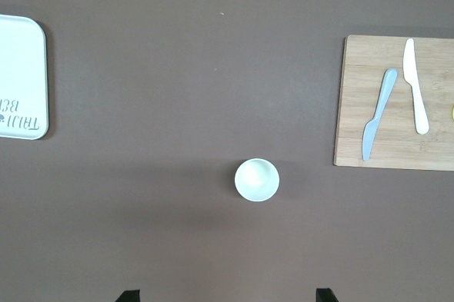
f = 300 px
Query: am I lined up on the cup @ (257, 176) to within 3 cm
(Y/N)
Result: N.
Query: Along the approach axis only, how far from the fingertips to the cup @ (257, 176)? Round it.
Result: Estimated 42 cm.
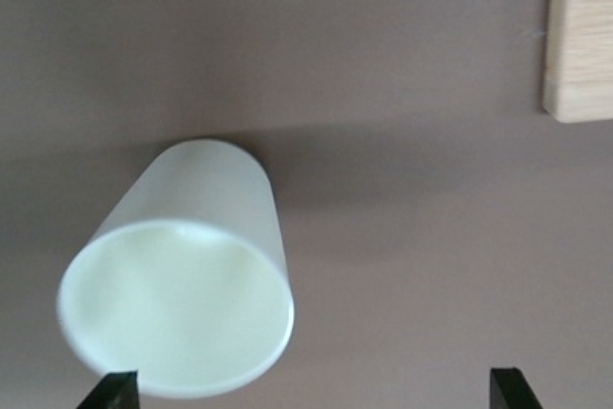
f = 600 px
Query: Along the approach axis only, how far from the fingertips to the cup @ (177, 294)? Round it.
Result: Estimated 8 cm.
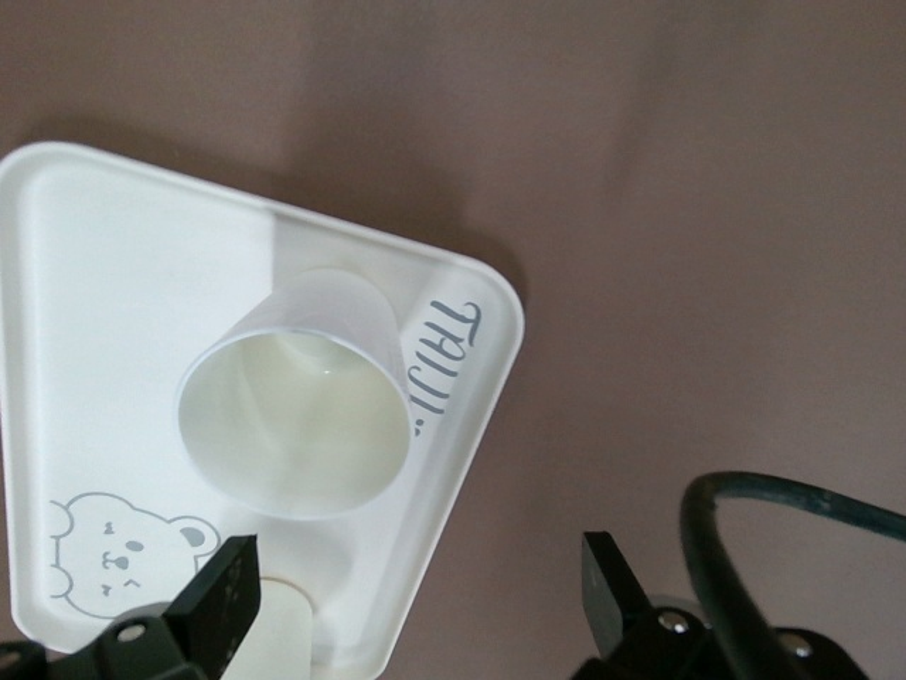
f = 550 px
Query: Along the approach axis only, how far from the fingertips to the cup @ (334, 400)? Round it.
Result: Estimated 7 cm.
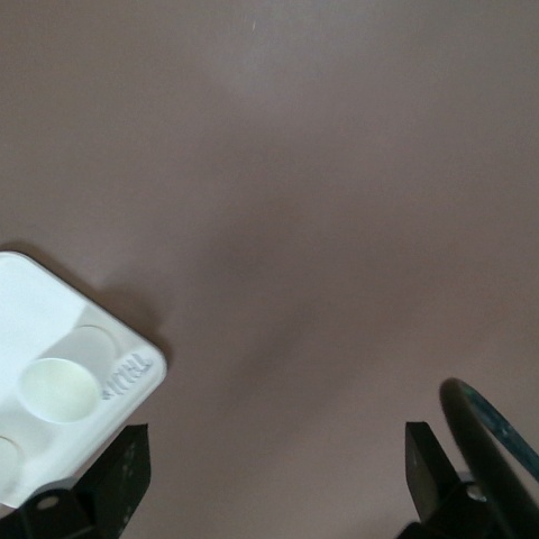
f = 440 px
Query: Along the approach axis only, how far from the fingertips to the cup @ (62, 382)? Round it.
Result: Estimated 25 cm.
